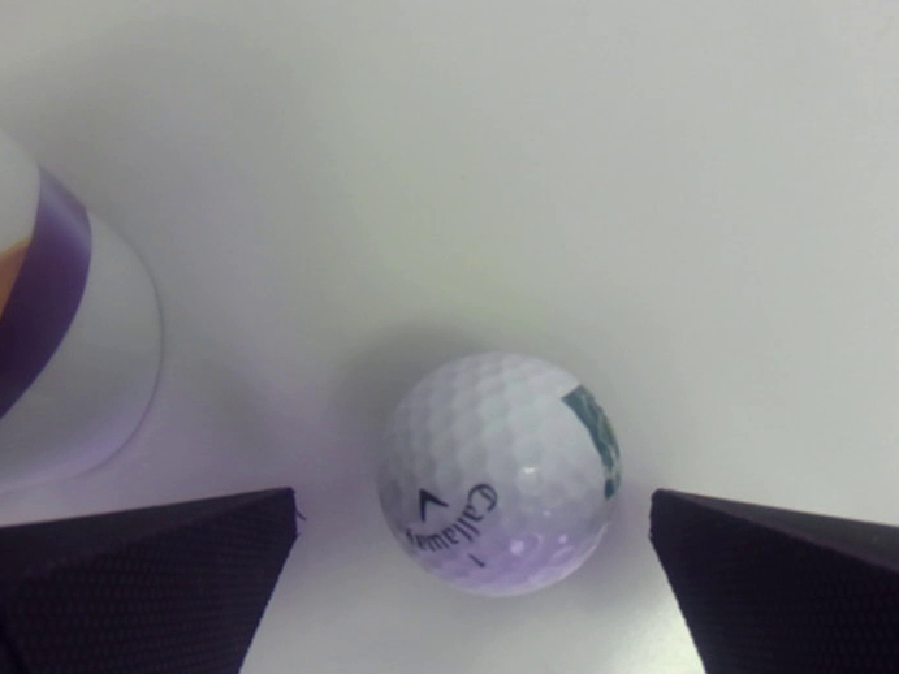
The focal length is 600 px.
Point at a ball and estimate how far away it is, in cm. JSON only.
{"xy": [497, 472], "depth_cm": 9.2}
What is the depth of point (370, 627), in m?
0.122
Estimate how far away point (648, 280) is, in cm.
13.4
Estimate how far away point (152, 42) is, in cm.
14.4
